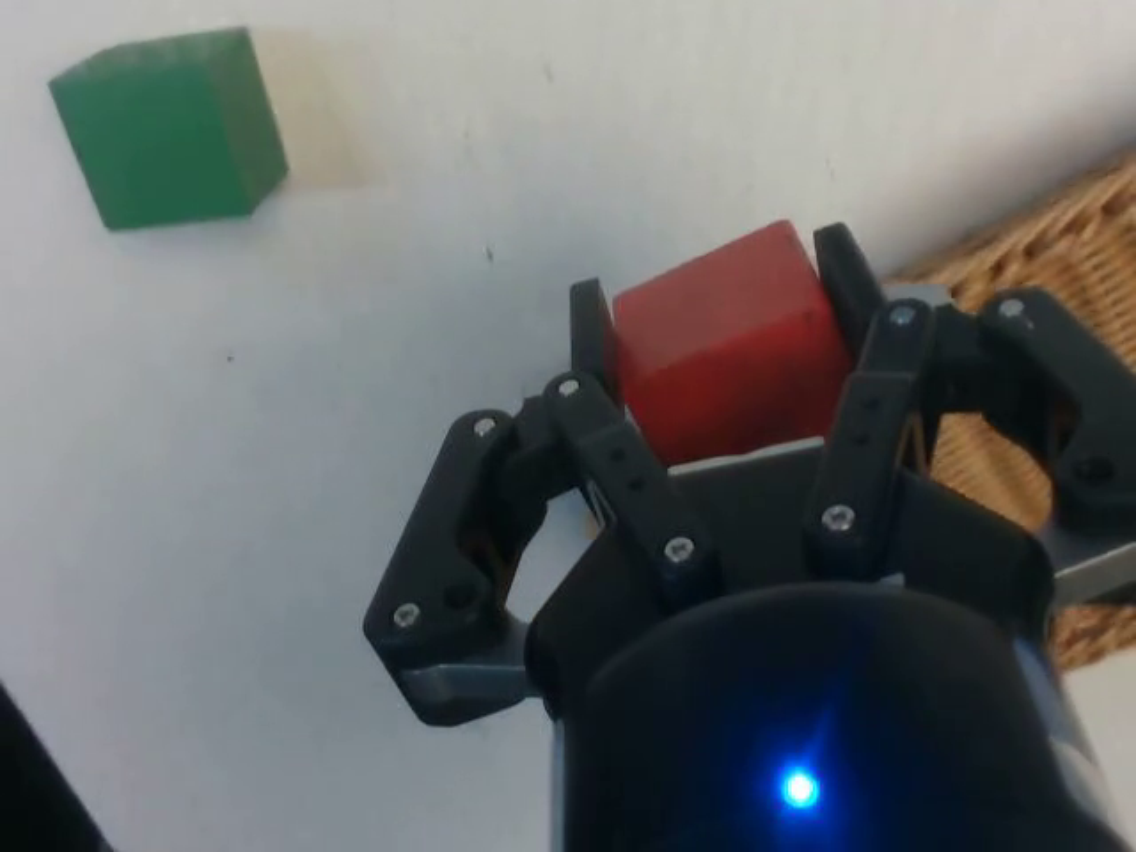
[request] Planning a pinch grasp on the green block seen at (171, 126): how wide is it, in cm?
[reply] 6.5 cm or so.
